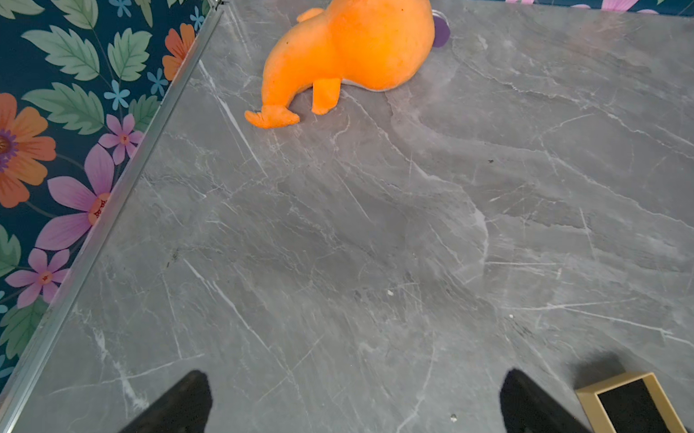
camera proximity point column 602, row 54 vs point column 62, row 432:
Point column 62, row 432
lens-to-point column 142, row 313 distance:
29.5 centimeters
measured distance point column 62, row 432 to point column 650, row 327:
50.3 centimeters
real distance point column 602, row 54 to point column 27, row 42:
62.3 centimeters
